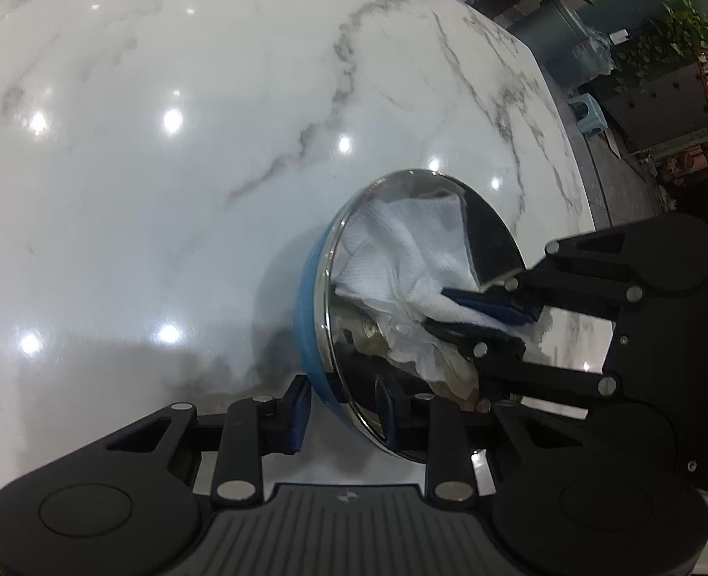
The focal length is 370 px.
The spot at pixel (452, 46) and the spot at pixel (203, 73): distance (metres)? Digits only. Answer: 0.288
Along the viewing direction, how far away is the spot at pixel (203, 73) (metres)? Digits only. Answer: 0.183
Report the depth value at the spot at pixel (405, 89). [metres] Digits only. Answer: 0.275
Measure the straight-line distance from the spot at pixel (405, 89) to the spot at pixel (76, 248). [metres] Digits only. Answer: 0.264
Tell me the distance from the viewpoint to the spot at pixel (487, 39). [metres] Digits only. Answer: 0.398
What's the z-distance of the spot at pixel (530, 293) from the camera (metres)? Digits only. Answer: 0.184
